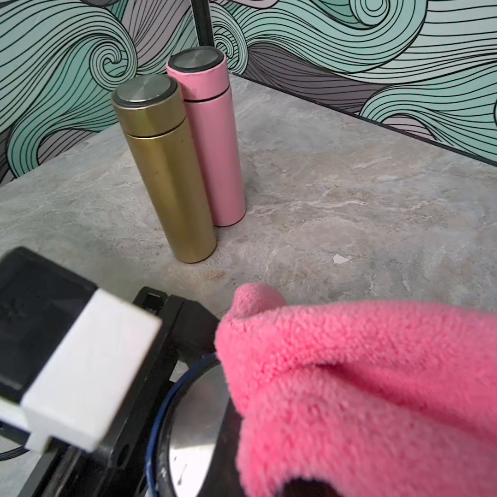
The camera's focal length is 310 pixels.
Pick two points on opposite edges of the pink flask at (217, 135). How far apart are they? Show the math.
True size ~ 22.2 cm
Edge pixels: (191, 48), (242, 216)
Size in pixels = sqrt((242 - 191)**2 + (216 - 48)**2) = 176 px
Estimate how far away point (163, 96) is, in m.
0.280
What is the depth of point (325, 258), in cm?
42.7
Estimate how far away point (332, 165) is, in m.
0.553
